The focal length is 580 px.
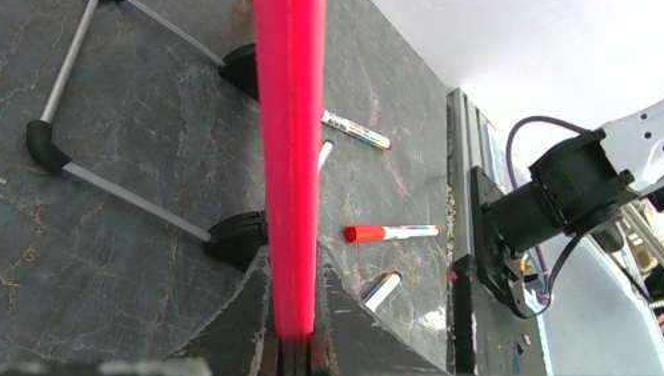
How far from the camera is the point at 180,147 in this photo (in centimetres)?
32.9

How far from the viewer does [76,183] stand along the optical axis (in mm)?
261

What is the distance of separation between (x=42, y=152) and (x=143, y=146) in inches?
2.50

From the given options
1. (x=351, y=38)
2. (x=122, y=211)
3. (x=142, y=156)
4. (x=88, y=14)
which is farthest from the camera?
(x=351, y=38)

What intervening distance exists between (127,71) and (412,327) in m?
0.261

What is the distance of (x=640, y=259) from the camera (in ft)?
4.600

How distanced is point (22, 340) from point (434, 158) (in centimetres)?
49.7

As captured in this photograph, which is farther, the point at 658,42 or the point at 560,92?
the point at 560,92

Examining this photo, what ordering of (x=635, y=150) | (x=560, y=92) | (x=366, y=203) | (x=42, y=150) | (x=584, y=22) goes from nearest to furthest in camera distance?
(x=42, y=150) < (x=366, y=203) < (x=635, y=150) < (x=584, y=22) < (x=560, y=92)

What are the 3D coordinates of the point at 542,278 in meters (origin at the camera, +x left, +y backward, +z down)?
(-0.232, -0.653, 0.100)

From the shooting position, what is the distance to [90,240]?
0.251 meters

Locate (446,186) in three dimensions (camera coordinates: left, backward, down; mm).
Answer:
(-120, -622, -2)

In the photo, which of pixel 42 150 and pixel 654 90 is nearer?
pixel 42 150

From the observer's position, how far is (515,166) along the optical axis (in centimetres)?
90.9

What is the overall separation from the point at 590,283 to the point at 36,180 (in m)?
0.800

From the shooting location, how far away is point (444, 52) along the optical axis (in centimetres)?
85.2

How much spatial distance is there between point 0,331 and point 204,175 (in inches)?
5.91

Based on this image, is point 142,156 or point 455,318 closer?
point 142,156

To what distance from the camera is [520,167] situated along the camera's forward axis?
3.063 ft

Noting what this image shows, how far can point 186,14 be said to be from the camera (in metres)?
0.406

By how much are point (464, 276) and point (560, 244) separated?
0.292m

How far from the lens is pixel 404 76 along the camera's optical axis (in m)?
0.713

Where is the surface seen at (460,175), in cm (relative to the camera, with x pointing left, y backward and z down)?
(-14.6, -67.0, -1.5)
